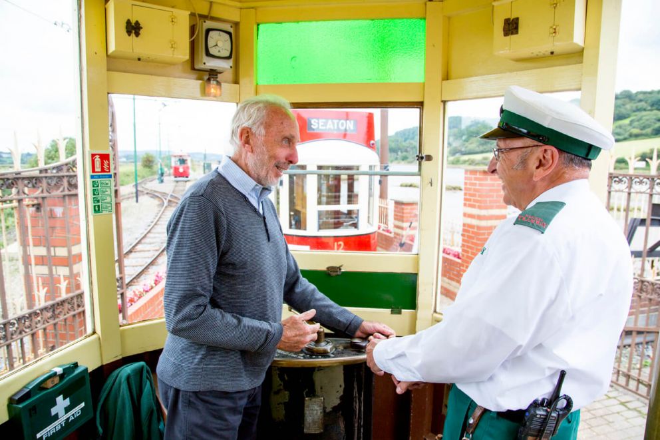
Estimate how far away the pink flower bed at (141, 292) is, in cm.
291.6
